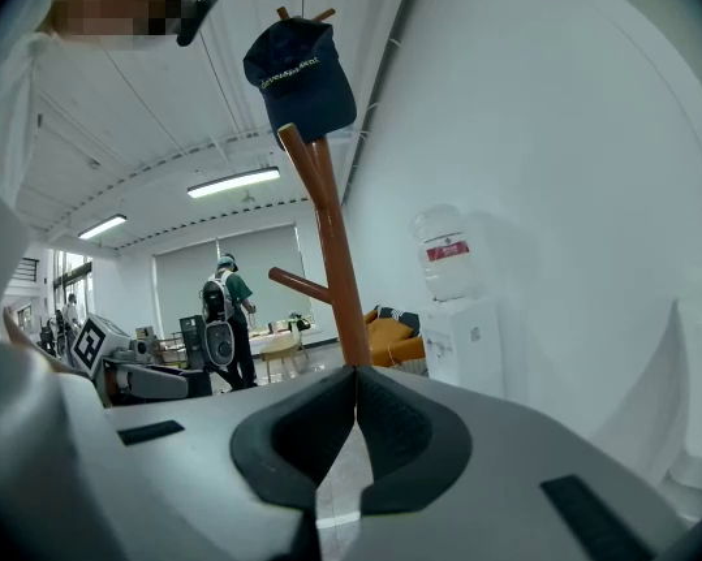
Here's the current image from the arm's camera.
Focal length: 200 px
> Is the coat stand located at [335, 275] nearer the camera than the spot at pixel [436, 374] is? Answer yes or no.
yes
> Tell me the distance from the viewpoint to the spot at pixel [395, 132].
The z-distance from the camera to the spot at pixel [395, 132] is 1.40 m.
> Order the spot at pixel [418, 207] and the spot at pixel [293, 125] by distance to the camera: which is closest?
The spot at pixel [418, 207] and the spot at pixel [293, 125] differ in depth, and the closer of them is the spot at pixel [293, 125].
